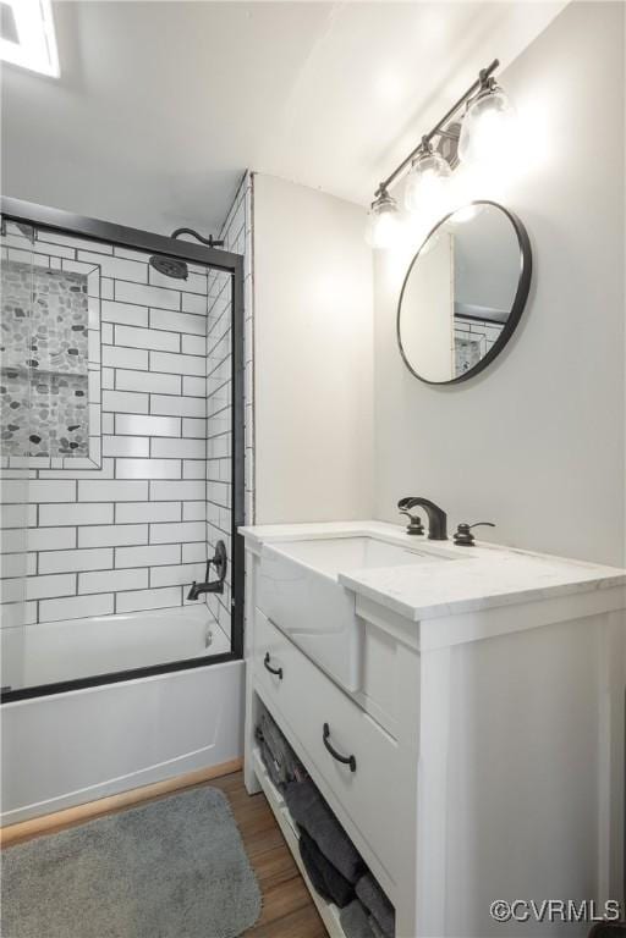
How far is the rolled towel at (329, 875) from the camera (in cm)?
91.7
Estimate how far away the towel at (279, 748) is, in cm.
123.3
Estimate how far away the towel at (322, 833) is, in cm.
96.0
